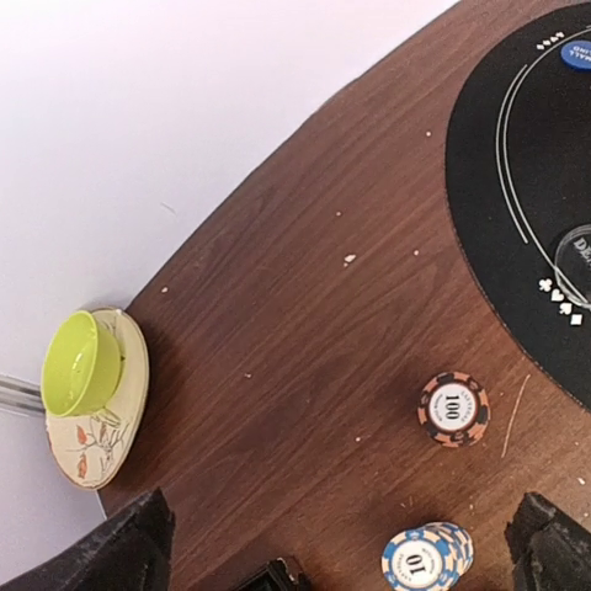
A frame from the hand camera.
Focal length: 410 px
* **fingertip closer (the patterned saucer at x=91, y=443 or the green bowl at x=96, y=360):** The green bowl.
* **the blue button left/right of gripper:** Right.
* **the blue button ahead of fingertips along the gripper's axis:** 0.311 m.
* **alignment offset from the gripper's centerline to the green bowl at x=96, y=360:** Left by 0.228 m and down by 0.099 m.
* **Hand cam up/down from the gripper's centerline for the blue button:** Up.
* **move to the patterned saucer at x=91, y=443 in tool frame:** Left by 0.268 m, down by 0.203 m and forward by 0.219 m.
